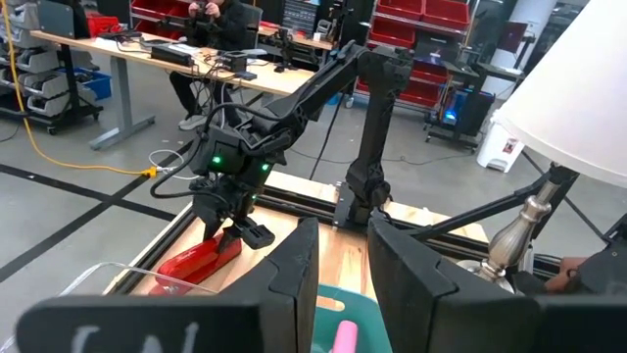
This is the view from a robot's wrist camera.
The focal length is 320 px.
Looking at this photo, what's the depth of the table located at x=147, y=58 in meters? Use a full sentence.
Answer: Seen from the camera, the table located at x=147, y=58 lies at a depth of 2.07 m.
Looking at this photo, what's the depth of the point at x=73, y=75 in meters? Use a full sentence.
Answer: Seen from the camera, the point at x=73, y=75 lies at a depth of 2.62 m.
Looking at this photo, what's the depth of the point at x=507, y=72 in meters? Use a full sentence.
Answer: Seen from the camera, the point at x=507, y=72 lies at a depth of 3.64 m.
Looking at this photo, what's the depth of the point at x=452, y=116 in meters? Use a full sentence.
Answer: Seen from the camera, the point at x=452, y=116 lies at a depth of 4.36 m.
Looking at this photo, what's the depth of the point at x=446, y=141 in meters? Use a full sentence.
Answer: Seen from the camera, the point at x=446, y=141 lies at a depth of 4.23 m.
Looking at this photo, what's the depth of the point at x=58, y=190 in meters? Use a full sentence.
Answer: Seen from the camera, the point at x=58, y=190 lies at a depth of 2.04 m.
the point at x=129, y=35 further than 5 m from cam
Return a boolean.
Answer: False
How far is the point at x=44, y=296 from me, looking through this camera in meters? Use a full sentence.
Answer: The estimated depth of the point at x=44, y=296 from the camera is 1.40 m.
